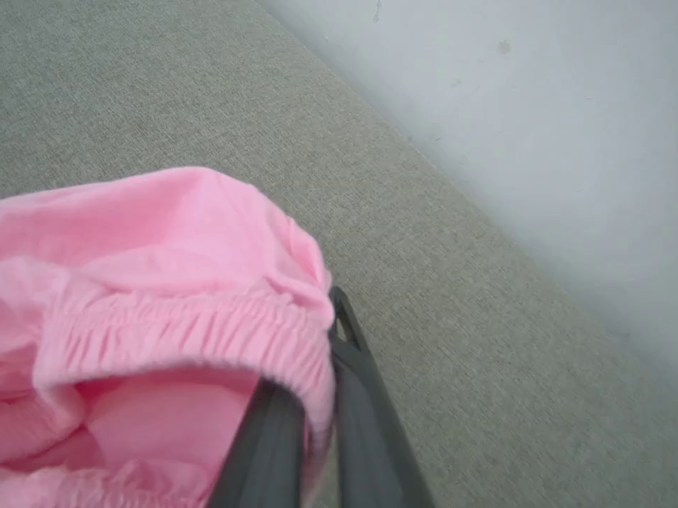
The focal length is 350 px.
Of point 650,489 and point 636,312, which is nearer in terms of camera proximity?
point 650,489

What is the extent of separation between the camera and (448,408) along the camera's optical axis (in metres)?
0.211

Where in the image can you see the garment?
(153,281)

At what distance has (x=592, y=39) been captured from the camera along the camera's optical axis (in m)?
0.224

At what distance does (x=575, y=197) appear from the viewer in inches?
11.93

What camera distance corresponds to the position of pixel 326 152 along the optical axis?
271mm

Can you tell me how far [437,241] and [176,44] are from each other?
26.7 cm

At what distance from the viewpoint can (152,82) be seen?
0.250 m

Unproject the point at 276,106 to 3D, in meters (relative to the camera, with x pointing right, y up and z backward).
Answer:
(-0.052, 0.119, -0.278)

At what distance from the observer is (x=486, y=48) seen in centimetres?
27.0

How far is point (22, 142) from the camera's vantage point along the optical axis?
0.650ft

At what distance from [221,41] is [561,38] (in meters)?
0.265

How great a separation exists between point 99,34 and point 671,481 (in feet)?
1.793

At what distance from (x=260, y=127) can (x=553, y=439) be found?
0.296m

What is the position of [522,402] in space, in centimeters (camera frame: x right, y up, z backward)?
(11.8, -9.7, -23.0)

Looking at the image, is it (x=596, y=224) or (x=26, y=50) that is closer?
(x=26, y=50)

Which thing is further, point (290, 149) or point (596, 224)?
point (596, 224)

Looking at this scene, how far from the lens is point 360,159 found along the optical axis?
0.914ft
